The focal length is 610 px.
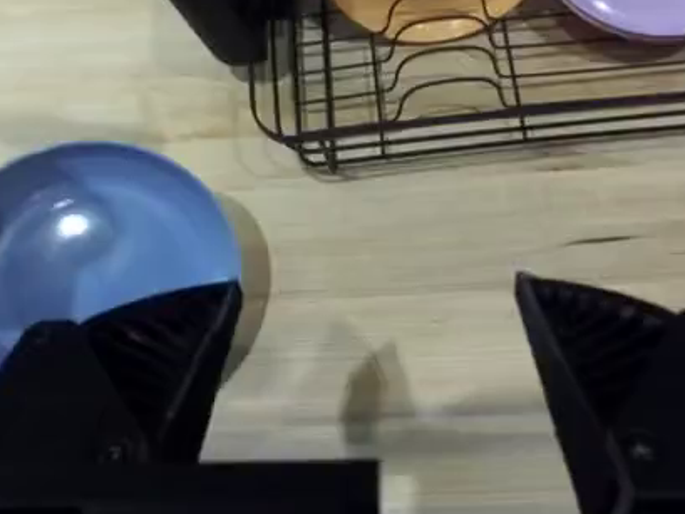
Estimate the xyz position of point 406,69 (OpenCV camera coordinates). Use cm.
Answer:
(5.3, -15.7, 50.5)

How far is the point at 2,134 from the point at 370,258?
33.5 centimetres

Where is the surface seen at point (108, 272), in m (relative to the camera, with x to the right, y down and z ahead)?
(-0.156, 0.010, 0.416)

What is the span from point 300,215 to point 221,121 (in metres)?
0.109

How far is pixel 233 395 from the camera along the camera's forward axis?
17.86 inches

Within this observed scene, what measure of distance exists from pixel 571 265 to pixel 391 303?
13.8cm

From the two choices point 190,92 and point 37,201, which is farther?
point 190,92

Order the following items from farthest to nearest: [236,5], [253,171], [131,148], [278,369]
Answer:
[253,171] > [278,369] > [236,5] > [131,148]

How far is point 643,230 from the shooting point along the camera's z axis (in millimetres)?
452

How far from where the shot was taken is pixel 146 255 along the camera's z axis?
41.9 centimetres

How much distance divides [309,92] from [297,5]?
0.086m

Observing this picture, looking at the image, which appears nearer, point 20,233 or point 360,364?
point 20,233

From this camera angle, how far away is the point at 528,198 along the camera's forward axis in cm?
46.7

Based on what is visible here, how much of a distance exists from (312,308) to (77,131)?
0.838ft

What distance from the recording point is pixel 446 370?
17.39 inches

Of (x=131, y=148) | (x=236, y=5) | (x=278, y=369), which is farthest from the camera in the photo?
(x=278, y=369)

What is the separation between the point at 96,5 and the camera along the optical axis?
55.7 cm

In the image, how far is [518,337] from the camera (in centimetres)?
44.2

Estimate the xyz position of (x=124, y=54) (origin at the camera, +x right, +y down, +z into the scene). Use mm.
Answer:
(-191, -178, 539)

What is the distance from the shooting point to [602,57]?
0.490m

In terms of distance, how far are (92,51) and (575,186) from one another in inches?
16.84

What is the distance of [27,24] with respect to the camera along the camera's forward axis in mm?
559

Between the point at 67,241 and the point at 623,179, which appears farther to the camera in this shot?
the point at 623,179
